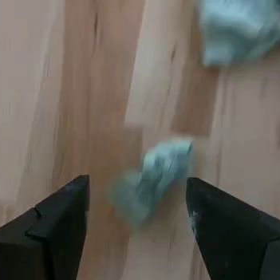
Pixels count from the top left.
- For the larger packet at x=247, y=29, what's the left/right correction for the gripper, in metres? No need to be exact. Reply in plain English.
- Measured left/right from the fingertips, the larger packet at x=247, y=29 sits 0.05 metres to the right.
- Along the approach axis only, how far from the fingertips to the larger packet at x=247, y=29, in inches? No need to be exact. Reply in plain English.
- Looking down the gripper's axis, the fingertips are behind the larger packet at x=247, y=29 by 1 inch.
